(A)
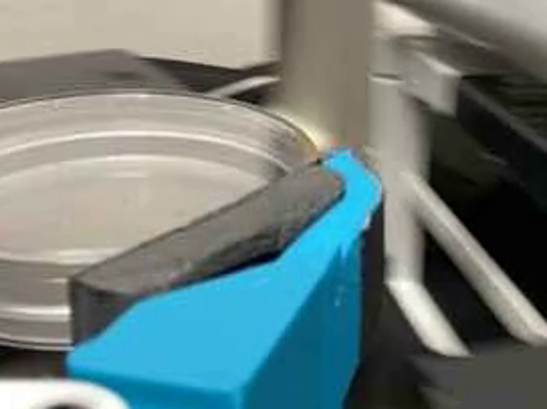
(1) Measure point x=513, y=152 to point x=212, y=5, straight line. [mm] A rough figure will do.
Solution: 769 millimeters.
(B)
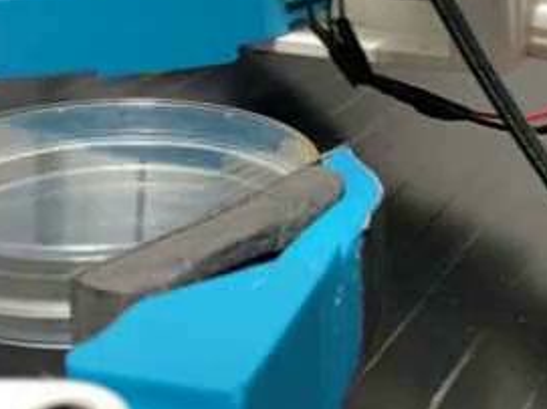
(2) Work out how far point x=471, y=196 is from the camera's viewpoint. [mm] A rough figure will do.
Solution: 273 millimeters.
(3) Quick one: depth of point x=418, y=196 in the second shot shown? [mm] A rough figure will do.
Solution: 274 millimeters.
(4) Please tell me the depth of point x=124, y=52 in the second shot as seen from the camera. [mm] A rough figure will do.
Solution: 276 millimeters.
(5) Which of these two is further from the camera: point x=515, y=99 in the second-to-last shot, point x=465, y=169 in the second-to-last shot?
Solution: Point x=465, y=169 in the second-to-last shot.
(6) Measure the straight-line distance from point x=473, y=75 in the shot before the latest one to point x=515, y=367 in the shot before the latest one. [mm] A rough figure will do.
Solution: 244 millimeters.
